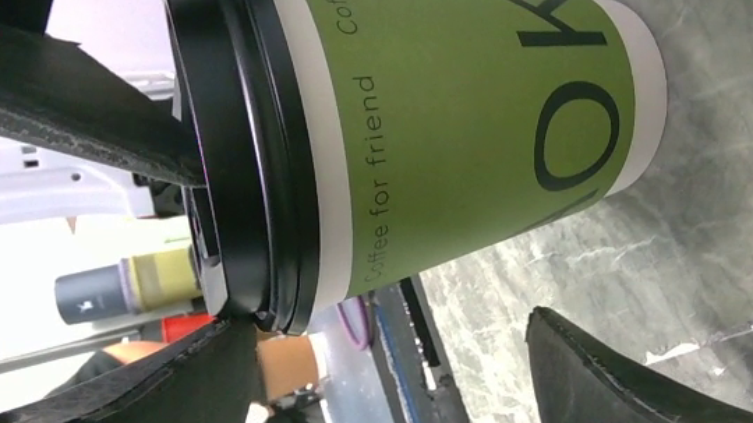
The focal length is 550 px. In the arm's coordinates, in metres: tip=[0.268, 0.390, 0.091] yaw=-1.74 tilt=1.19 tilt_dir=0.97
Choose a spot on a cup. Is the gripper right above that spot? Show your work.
Cup: at (391, 124)
Where the gripper would land: (624, 259)
Offset right in the image ≈ 0.016 m (measured parallel to the ground, though from here the point appears left of the landing spot)
Offset up in the image ≈ 0.056 m
Image right, in the arm's axes = (cos(yaw), sin(yaw)) = (cos(-1.74), sin(-1.74)) = (-0.168, -0.986)
Image up, in the arm's axes = (-sin(yaw), cos(yaw)) = (0.986, -0.168)
Move = offset right * image right + offset up * image up = 0.016 * (-0.168, -0.986) + 0.056 * (0.986, -0.168) = (0.053, -0.025) m
New position = tip + move = (0.268, 0.390) + (0.053, -0.025) = (0.321, 0.365) m
Length of the move = sqrt(0.053^2 + (-0.025)^2) = 0.059 m
Lined up (within 0.02 m)? 0.059 >= 0.02, so no
